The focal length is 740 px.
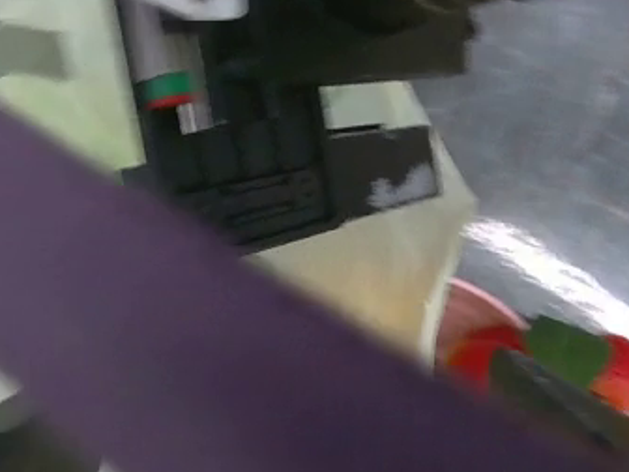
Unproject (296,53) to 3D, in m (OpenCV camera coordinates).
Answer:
(-0.003, -0.035, 0.143)

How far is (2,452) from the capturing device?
96 millimetres

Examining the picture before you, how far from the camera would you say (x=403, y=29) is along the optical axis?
0.15 meters

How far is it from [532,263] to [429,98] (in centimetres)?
10.2

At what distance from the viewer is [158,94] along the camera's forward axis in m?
0.14

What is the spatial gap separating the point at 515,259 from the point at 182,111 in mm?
280

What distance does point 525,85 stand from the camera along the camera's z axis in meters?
0.39

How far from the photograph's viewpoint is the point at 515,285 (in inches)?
15.20

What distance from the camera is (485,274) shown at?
38.6cm

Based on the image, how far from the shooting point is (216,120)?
0.465ft

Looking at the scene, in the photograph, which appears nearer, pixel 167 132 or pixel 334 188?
pixel 167 132

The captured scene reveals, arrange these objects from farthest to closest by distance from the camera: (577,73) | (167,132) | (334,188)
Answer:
1. (577,73)
2. (334,188)
3. (167,132)

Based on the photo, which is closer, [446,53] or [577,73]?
[446,53]

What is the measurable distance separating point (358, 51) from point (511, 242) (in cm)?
25.2

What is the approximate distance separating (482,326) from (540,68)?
5.46 inches

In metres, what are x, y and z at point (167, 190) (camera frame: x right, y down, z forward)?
(-0.028, -0.009, 0.140)

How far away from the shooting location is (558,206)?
0.39 meters

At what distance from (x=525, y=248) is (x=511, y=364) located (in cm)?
26.2

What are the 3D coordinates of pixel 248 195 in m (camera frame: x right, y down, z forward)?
(-0.014, -0.008, 0.154)

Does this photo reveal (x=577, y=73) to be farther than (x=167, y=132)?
Yes

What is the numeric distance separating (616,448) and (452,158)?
0.991 ft

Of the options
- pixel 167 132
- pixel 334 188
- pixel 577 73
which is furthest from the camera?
pixel 577 73

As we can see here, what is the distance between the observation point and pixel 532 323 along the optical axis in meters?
0.35
